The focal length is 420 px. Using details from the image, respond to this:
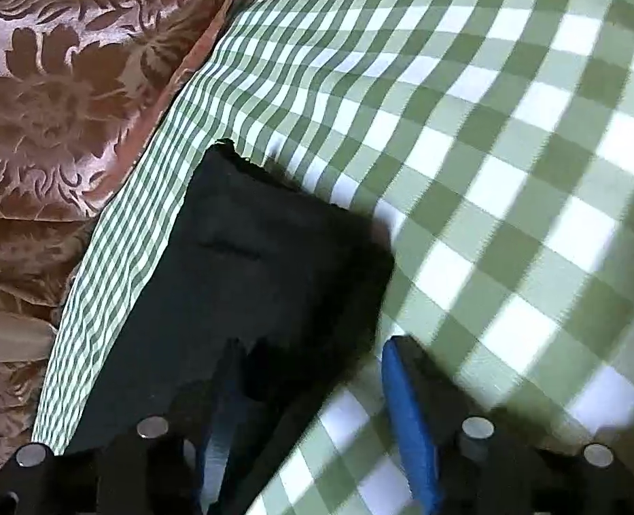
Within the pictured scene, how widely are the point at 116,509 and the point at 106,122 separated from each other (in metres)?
0.467

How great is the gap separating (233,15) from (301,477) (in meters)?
0.396

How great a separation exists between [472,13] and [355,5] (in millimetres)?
99

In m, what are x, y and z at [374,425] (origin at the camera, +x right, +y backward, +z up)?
(0.018, -0.122, -0.053)

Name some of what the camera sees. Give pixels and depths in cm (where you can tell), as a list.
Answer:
- checked cloth [583, 172]: 9.2 cm
- pants [270, 255]

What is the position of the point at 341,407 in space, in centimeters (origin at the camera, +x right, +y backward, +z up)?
(0.8, -13.3, -5.0)

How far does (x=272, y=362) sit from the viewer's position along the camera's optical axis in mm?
134

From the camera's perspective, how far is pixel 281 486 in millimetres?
140

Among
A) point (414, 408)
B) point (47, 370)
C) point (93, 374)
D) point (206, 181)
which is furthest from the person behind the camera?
point (47, 370)

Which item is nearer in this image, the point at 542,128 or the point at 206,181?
the point at 542,128

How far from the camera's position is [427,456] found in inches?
2.90

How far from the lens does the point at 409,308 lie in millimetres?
124

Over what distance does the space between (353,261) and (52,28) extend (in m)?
0.387

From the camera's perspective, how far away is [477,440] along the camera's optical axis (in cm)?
7.2

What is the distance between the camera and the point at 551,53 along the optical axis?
4.13 inches

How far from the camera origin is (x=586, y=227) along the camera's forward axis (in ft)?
0.292

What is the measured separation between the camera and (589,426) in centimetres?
7.6

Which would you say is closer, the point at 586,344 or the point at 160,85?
the point at 586,344
